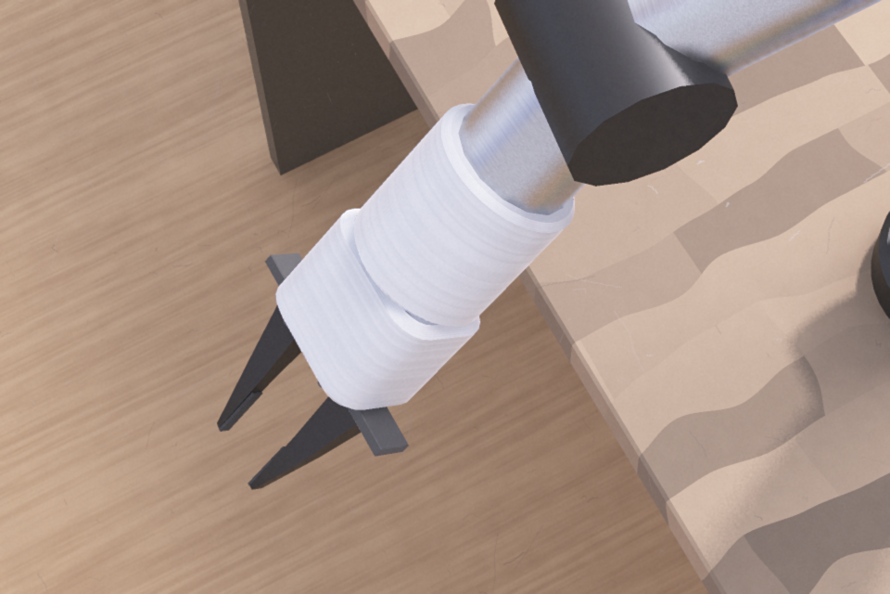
(1) Does the surface at column 476, row 137 lie beyond 50 cm of the camera?
Solution: Yes
(2) From where the camera stands, is the surface at column 351, row 291 or the surface at column 645, row 357 closer?
Solution: The surface at column 351, row 291
(3) Compute the depth of the surface at column 882, row 291 in camera coordinates. Round it.
Solution: About 121 cm
(4) Length of the straight line joining the surface at column 825, row 75 and the surface at column 351, row 291? Round it.
Solution: About 43 cm
(5) Looking at this photo, what's the depth of the surface at column 215, row 255? Round it.
Solution: About 191 cm
